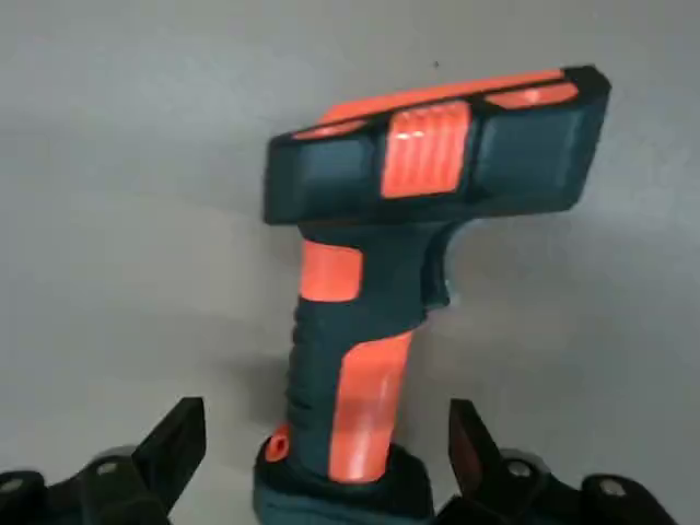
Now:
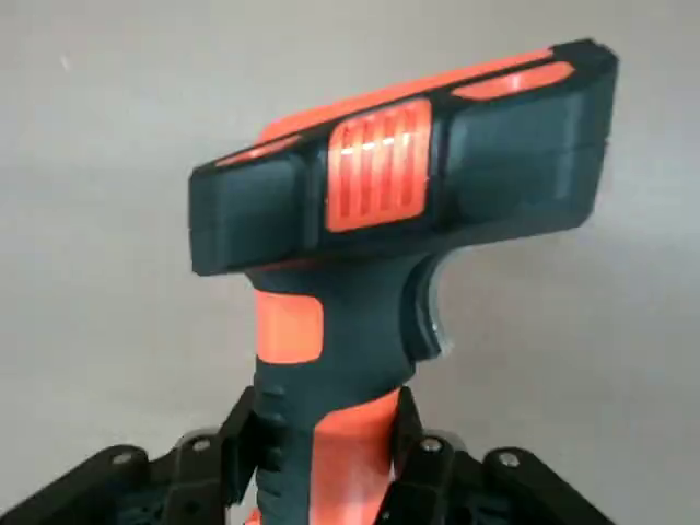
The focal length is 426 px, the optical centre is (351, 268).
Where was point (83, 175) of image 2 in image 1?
out of view
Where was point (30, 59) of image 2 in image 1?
out of view
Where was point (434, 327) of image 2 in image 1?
moved
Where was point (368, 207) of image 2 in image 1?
moved
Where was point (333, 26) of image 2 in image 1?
out of view
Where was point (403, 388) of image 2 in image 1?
on the gripper
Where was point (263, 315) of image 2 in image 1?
moved
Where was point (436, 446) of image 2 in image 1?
on the gripper
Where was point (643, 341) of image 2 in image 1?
out of view
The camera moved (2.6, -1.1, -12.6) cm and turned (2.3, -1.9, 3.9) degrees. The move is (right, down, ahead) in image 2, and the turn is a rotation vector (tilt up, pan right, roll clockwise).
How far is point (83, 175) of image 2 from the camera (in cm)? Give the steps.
Same point in image 1: out of view, so can't triangulate
Depth by eye ≈ 30.9 cm
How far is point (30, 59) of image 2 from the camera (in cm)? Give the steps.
Same point in image 1: out of view, so can't triangulate
Depth by eye ≈ 29.7 cm
